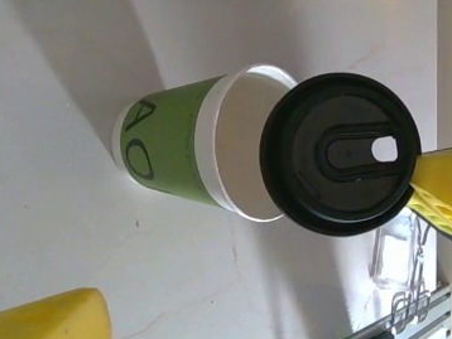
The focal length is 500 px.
Input: Is the strip of image to the left of the lid seen at (325, 179) narrower than the strip to its right?
Output: no
Input: Would telling the robot to swing its gripper rightward in the camera frame send it toward it or away from it, with respect to the cup seen at (184, 141)?
Output: away from it
